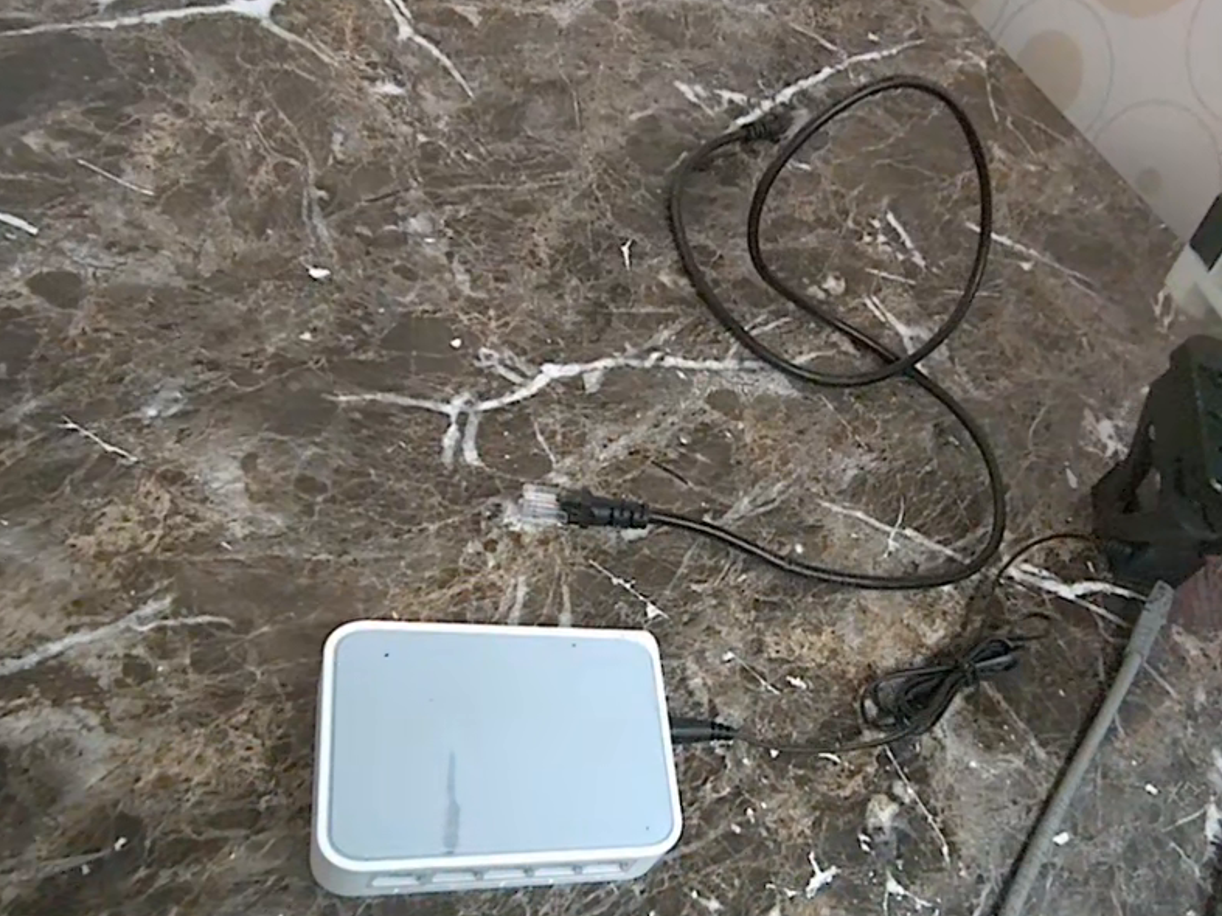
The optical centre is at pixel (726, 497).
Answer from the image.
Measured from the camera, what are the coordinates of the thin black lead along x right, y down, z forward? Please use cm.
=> (7.8, 6.6, 40.3)
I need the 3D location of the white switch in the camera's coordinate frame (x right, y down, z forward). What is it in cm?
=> (-6.5, 6.7, 30.4)
